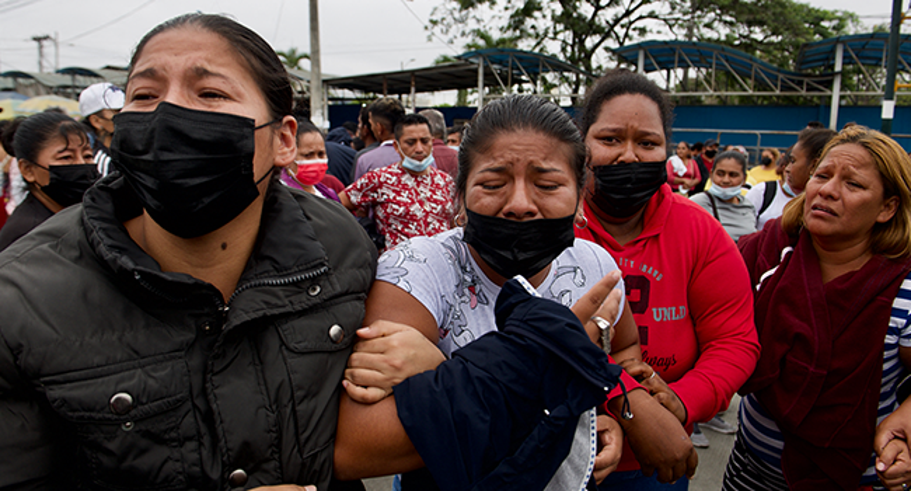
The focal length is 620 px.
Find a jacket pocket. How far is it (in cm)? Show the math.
Location: (320, 369)
Opposite edges: (306, 467), (330, 300)
Size in pixels = √((330 - 306)² + (467 - 300)²) = 169 px
Actual size ≈ 17.2 cm
Distance = focal length · actual size / size in pixels = 620 · 17.2 / 169 = 63.1 cm
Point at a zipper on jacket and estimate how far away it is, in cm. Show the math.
Location: (238, 289)
Opposite edges: (145, 288), (328, 270)
Size in pixels = √((328 - 145)² + (288 - 270)²) = 184 px
Actual size ≈ 18.6 cm
Distance = focal length · actual size / size in pixels = 620 · 18.6 / 184 = 62.7 cm
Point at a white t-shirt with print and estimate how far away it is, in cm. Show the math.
Location: (473, 288)
Opposite edges: (380, 279), (621, 279)
Size in pixels = 621 - 380 = 241 px
Actual size ≈ 29.1 cm
Distance = focal length · actual size / size in pixels = 620 · 29.1 / 241 = 74.9 cm
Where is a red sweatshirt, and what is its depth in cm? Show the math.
Location: (686, 303)
Opposite edges: (660, 188), (719, 410)
Size in pixels = √((719 - 660)² + (410 - 188)²) = 230 px
Actual size ≈ 33.6 cm
Distance = focal length · actual size / size in pixels = 620 · 33.6 / 230 = 90.6 cm
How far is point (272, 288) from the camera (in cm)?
63.6
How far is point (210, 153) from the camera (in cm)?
63.5
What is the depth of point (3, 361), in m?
0.522
